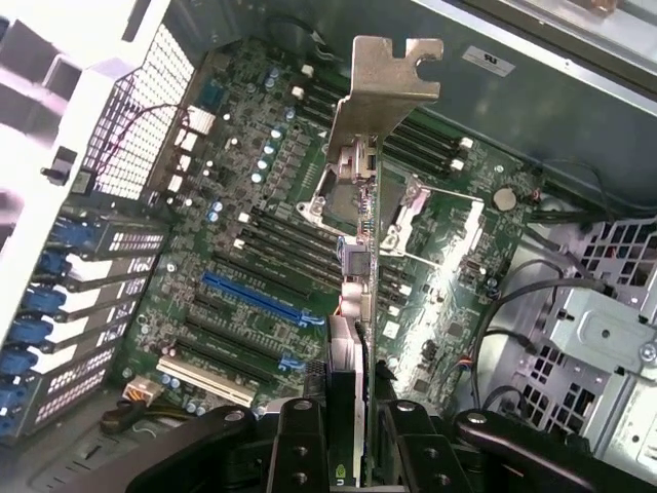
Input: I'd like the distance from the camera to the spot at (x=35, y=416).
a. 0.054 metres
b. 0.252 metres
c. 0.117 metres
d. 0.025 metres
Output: b.
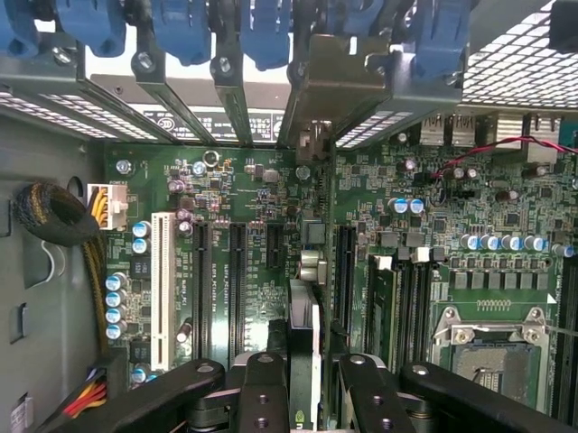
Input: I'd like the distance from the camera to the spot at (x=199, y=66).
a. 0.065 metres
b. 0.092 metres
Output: b.
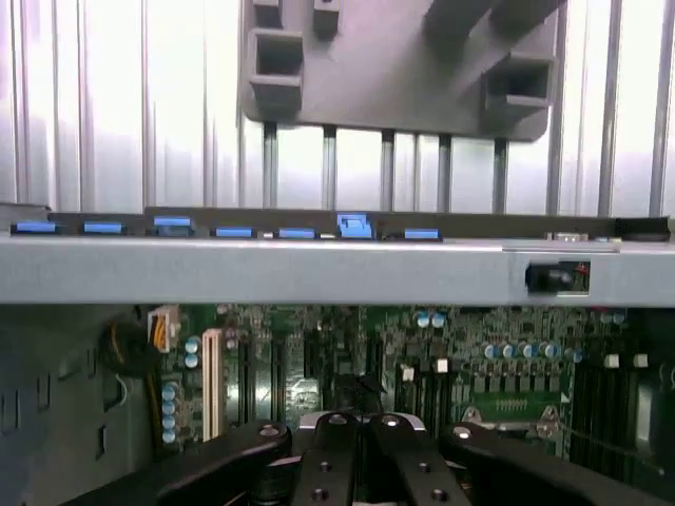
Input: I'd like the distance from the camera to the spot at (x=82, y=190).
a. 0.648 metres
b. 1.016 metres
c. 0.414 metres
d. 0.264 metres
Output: d.
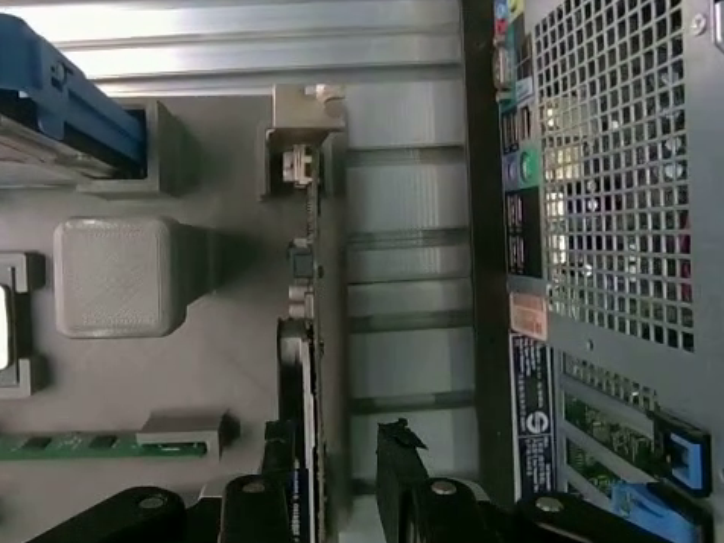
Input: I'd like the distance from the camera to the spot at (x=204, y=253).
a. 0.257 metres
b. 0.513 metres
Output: a.
